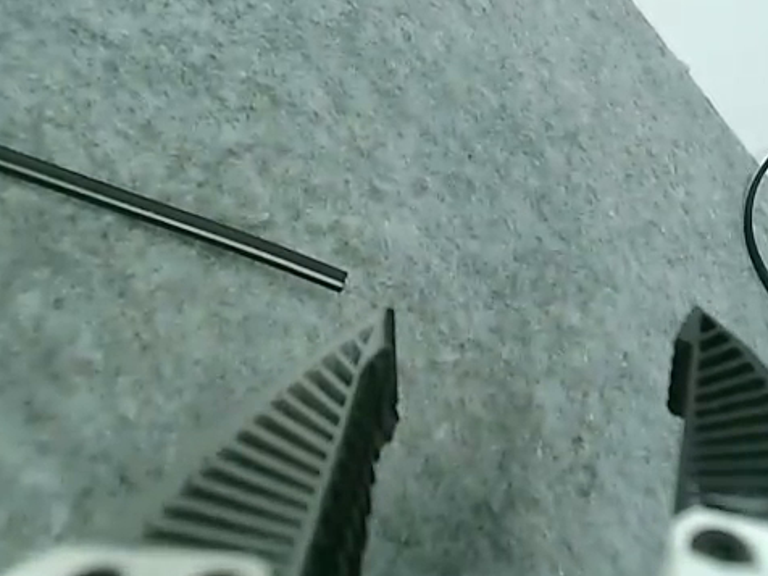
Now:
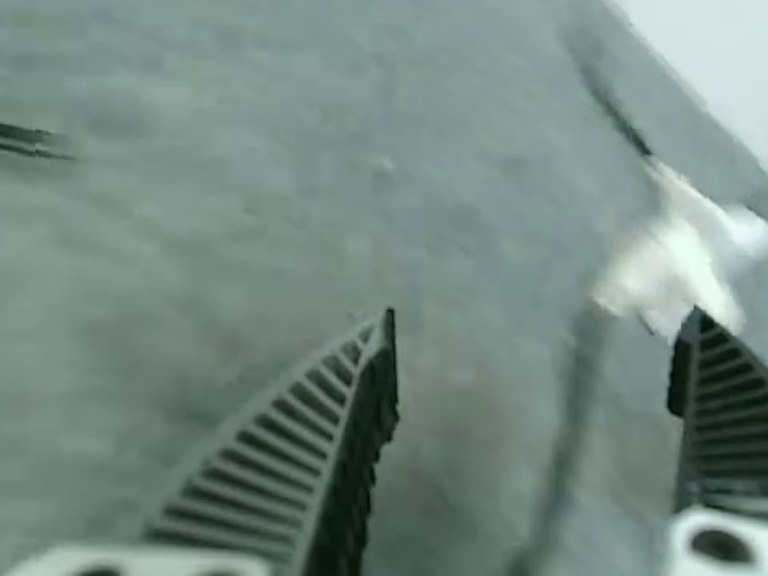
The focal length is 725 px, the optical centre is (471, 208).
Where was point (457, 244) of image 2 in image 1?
[621, 405]
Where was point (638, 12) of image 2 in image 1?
out of view
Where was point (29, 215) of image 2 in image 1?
[294, 332]
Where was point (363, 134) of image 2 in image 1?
[551, 285]
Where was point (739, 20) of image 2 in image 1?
out of view
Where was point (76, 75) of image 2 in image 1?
[341, 210]
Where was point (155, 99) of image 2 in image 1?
[395, 237]
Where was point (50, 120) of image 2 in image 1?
[319, 248]
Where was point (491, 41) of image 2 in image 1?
[664, 204]
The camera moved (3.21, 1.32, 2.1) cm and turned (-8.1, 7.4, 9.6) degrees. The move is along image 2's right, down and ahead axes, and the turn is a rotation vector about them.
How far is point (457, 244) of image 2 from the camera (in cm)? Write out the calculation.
In image 1: (621, 405)
Lens distortion: small
With the camera's turn undone = (621, 405) rotated by (8.1, -7.4, -9.6) degrees = (544, 277)
Shift in x = 544 - 457 = 87 px
Pixels from centre = 544 - 471 = 73 px
Depth = (focal length * move right - pixels from centre * move ahead) / shift = (725 * 3.21 - 73 * 2.1) / 87 = (2327.25 - 153.3) / 87 = 2173.95 / 87 = 25.0 cm
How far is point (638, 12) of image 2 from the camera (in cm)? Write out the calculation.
In image 1: out of view, so can't triangulate
Estimated depth ≈ 43.8 cm
